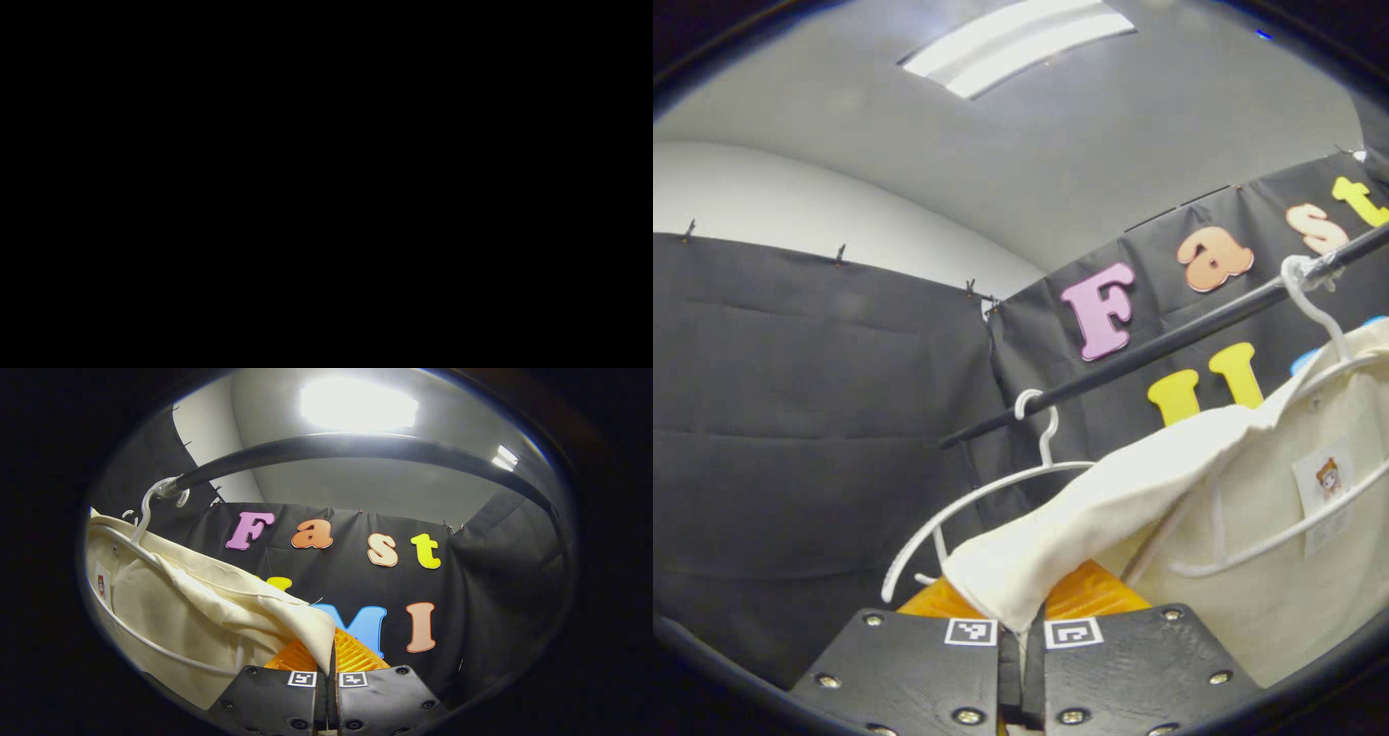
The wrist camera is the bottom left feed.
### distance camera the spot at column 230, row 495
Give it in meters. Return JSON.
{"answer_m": 1.79}

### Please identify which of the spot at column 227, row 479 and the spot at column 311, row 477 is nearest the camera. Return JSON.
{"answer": "spot at column 227, row 479"}

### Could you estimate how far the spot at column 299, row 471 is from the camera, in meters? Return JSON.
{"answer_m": 2.04}

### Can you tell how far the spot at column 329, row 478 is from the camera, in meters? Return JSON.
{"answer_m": 2.09}

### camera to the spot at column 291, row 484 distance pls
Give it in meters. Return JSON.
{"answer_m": 2.28}

